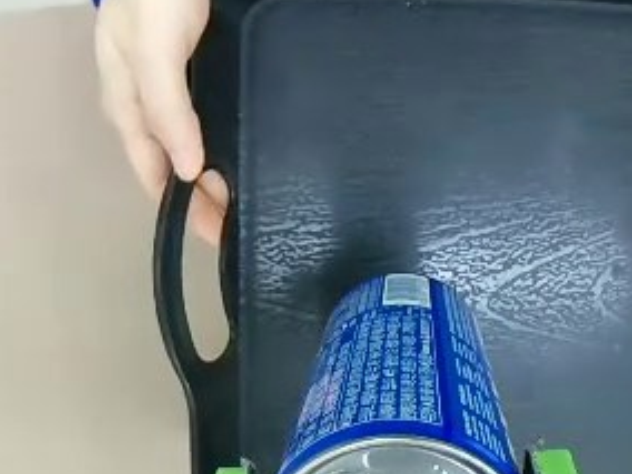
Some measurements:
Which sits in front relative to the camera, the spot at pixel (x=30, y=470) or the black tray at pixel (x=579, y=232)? the black tray at pixel (x=579, y=232)
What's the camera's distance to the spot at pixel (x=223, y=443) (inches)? about 14.3 inches
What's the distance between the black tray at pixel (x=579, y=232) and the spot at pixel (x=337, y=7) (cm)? about 15.1 centimetres
